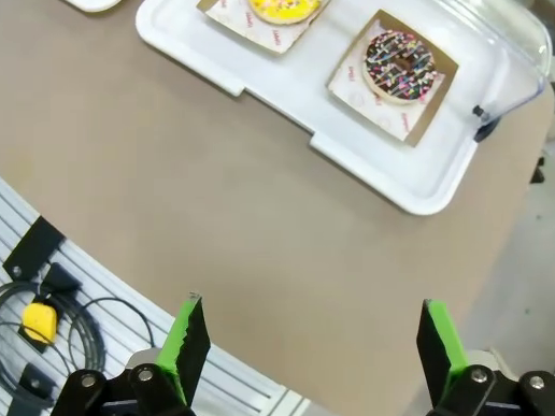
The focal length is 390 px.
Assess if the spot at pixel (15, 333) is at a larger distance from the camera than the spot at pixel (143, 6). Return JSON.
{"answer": true}
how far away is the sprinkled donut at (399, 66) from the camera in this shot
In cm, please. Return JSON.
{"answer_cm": 44.4}
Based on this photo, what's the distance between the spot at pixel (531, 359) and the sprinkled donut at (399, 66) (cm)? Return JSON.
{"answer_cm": 159.1}
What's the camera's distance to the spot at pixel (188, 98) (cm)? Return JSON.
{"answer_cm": 45.4}
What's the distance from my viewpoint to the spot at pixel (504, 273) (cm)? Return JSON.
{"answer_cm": 138.5}
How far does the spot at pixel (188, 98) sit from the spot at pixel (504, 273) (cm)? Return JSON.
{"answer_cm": 144.4}
